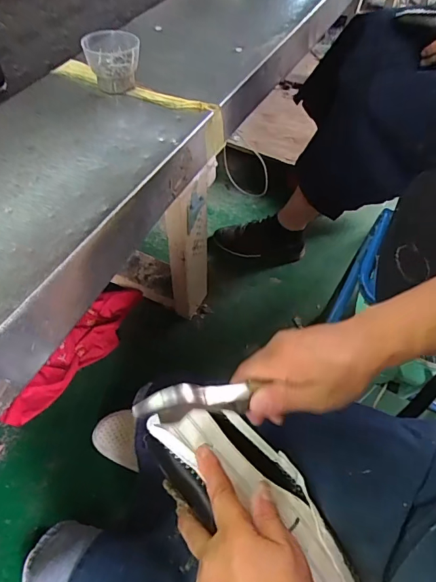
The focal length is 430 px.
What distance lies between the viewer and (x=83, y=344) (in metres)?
1.066

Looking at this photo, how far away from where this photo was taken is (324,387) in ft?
1.106

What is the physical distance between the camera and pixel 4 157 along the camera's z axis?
0.435 meters

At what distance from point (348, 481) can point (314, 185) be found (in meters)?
0.810

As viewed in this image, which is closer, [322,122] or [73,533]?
[73,533]

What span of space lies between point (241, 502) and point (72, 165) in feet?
1.163

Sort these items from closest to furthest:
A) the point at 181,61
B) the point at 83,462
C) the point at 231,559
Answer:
the point at 231,559 → the point at 181,61 → the point at 83,462

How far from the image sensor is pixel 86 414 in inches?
38.45

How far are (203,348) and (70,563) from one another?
69.4 centimetres

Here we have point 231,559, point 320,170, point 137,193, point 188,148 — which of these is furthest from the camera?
point 320,170

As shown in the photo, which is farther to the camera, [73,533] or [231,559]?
[73,533]

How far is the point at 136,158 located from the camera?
0.437 metres

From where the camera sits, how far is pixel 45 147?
0.444 meters

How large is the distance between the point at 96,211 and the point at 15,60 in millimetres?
403

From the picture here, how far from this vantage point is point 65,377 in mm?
1044

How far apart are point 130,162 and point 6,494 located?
2.653 ft

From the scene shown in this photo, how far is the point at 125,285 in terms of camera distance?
1.118m

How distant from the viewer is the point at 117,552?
383 millimetres

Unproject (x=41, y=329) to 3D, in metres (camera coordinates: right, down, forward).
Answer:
(-0.140, 0.030, 0.337)

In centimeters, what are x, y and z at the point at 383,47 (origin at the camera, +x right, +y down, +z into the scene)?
(34.0, -50.0, 87.6)

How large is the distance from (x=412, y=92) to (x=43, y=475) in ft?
3.608

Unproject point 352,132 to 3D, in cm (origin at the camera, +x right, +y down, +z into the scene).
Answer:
(29.7, -35.1, 94.3)

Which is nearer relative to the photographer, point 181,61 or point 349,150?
point 181,61
